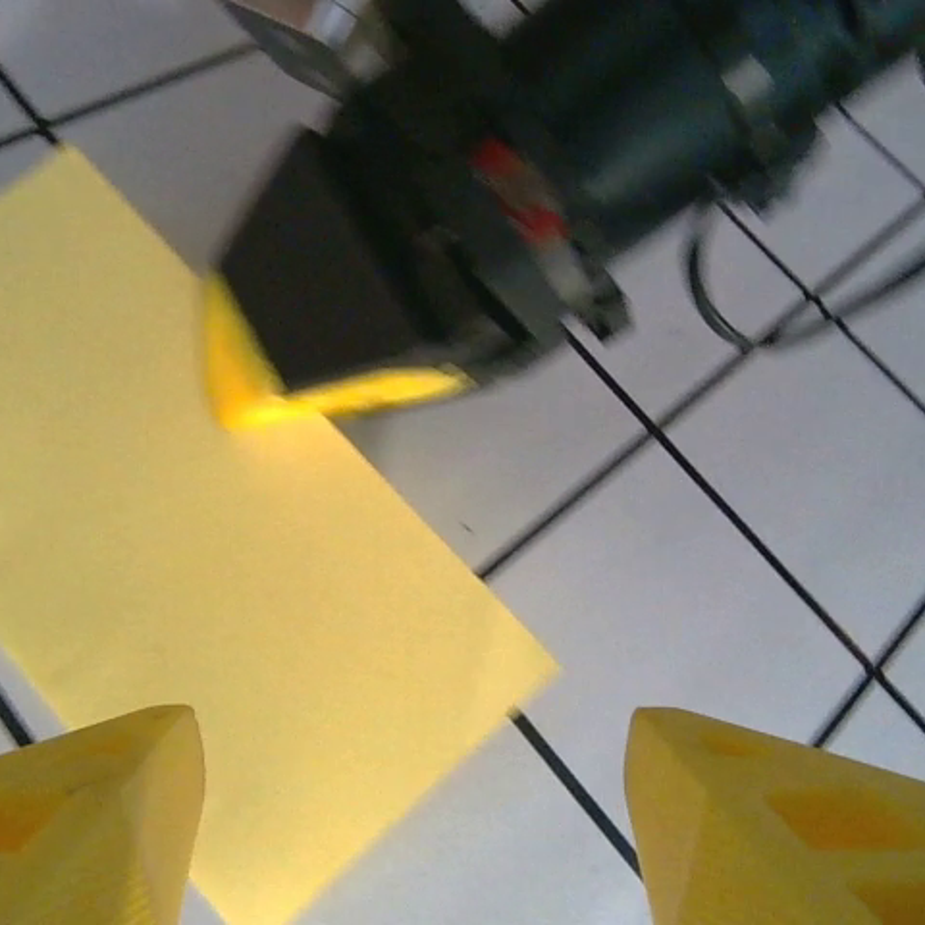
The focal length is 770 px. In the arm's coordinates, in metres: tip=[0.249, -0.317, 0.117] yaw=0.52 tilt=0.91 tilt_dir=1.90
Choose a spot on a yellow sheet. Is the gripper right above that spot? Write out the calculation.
Yellow sheet: at (155, 557)
Going straight down, the gripper lands at: (306, 779)
Error right in the image ≈ -0.042 m
Error up in the image ≈ 0.053 m
Image right, in the arm's axes = (cos(yaw), sin(yaw)) = (cos(0.52), sin(0.52)) = (0.868, 0.497)
Image up, in the arm's axes = (-sin(yaw), cos(yaw)) = (-0.497, 0.868)
Move = error right × image right + error up × image up = -0.042 × (0.868, 0.497) + 0.053 × (-0.497, 0.868) = (-0.063, 0.025) m
Target = tip + move = (0.249, -0.317) + (-0.063, 0.025) = (0.186, -0.292) m
Length of the move = √((-0.063)² + 0.025²) = 0.068 m
Lined up (within 0.02 m)? 0.068 ≥ 0.02, so no
